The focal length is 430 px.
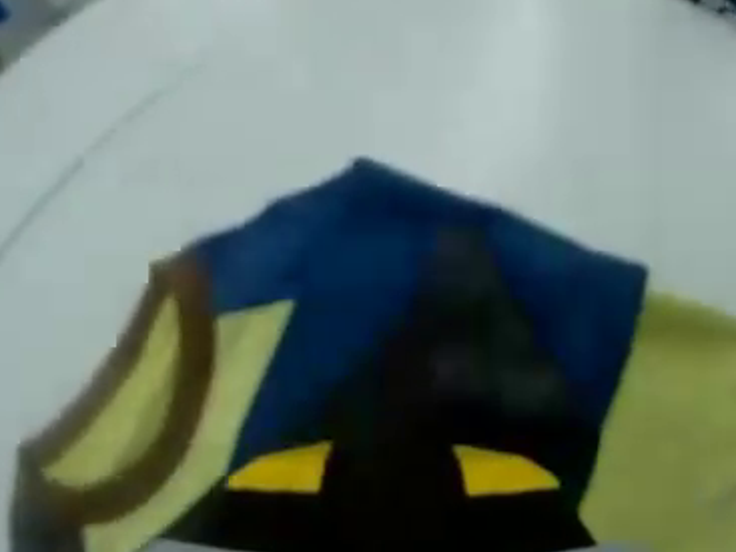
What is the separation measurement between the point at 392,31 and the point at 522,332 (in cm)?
28.3

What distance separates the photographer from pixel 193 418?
15.5cm

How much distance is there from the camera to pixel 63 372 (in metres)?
0.174

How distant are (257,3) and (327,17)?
0.390 feet

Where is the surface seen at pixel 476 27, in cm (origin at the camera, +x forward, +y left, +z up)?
(31.2, -9.0, 21.3)

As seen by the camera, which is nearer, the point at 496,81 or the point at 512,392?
the point at 512,392

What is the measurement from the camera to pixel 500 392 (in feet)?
0.466

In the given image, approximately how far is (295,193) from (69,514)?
19.5 cm

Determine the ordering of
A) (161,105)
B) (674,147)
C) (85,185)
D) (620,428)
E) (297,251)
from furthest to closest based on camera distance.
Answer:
1. (161,105)
2. (85,185)
3. (674,147)
4. (297,251)
5. (620,428)

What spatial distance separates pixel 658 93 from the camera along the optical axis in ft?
0.816

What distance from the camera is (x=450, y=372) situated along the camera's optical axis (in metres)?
0.148

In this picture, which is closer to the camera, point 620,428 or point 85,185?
point 620,428

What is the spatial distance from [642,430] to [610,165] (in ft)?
0.492

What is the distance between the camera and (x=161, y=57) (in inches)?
13.83

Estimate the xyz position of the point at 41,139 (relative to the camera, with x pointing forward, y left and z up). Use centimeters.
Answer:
(30.8, 31.9, 13.0)

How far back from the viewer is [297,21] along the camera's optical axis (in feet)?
1.149

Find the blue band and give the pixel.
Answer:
(394, 271)

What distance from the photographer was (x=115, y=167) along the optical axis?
0.845 feet
